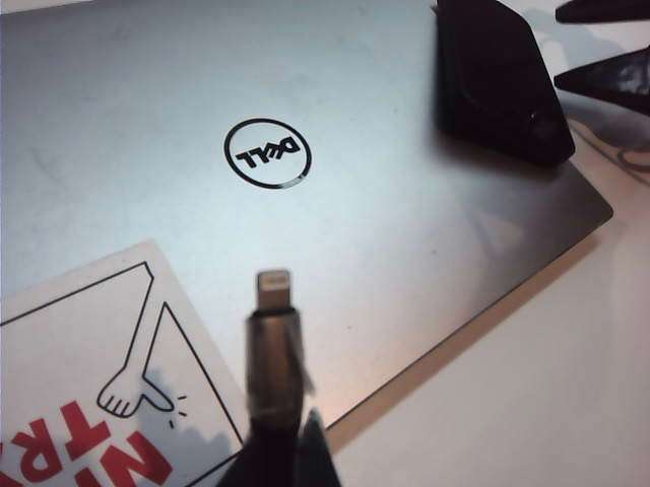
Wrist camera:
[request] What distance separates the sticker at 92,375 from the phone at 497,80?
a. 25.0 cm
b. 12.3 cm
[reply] a
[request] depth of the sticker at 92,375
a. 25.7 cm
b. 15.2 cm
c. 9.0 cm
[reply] b
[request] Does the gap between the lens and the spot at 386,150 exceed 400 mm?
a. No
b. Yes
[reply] a
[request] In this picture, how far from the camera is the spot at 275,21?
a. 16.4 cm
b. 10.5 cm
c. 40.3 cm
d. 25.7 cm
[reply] d
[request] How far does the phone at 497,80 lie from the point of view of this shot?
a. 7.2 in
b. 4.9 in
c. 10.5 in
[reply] c
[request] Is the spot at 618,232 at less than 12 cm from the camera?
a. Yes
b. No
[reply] b
